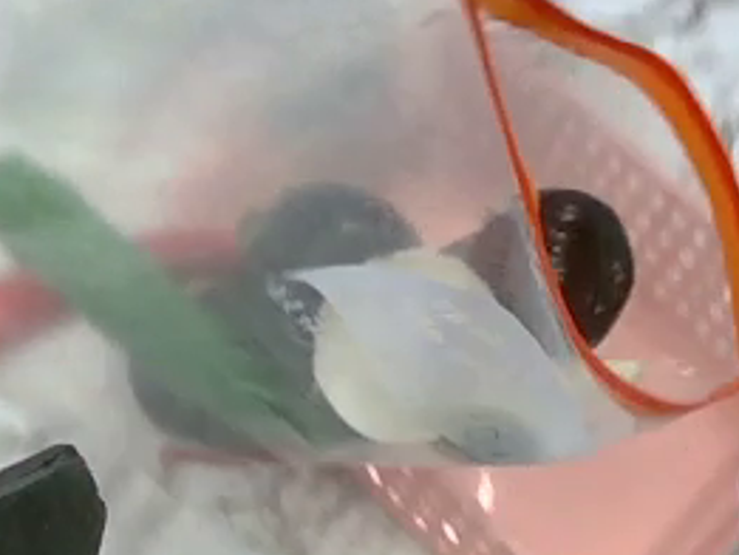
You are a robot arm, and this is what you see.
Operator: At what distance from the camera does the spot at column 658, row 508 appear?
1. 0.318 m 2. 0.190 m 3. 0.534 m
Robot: 3
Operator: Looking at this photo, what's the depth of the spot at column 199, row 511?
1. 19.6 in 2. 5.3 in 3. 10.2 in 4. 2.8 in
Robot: 1
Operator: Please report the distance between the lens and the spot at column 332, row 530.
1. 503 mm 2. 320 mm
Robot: 1
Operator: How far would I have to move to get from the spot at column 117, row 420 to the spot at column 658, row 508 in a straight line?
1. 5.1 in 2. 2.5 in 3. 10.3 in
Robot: 3
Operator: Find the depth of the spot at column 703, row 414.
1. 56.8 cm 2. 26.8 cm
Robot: 1
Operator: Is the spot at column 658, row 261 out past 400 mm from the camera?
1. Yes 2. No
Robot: 1
